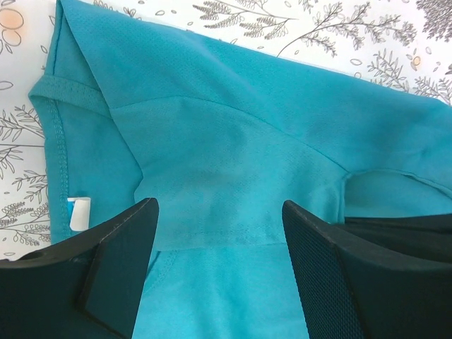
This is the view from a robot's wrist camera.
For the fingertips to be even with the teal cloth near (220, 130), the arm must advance 2.7 in.
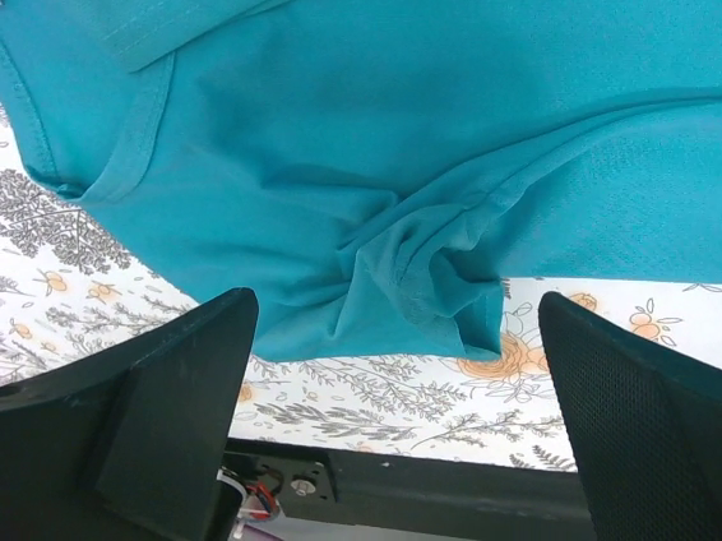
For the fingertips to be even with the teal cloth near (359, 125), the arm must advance 3.2 in.
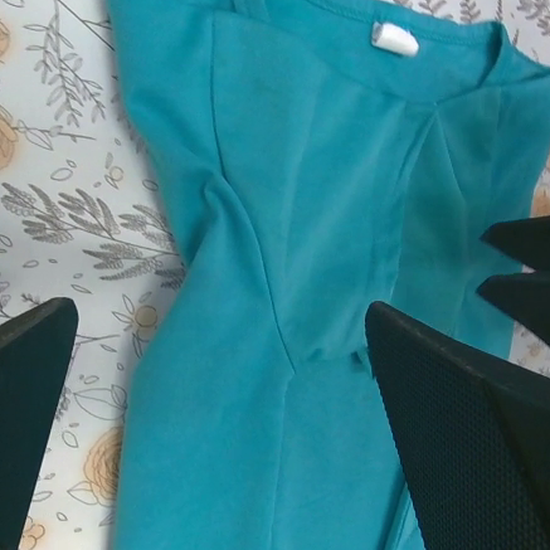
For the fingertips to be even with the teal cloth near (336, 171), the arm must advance 4.4 in.
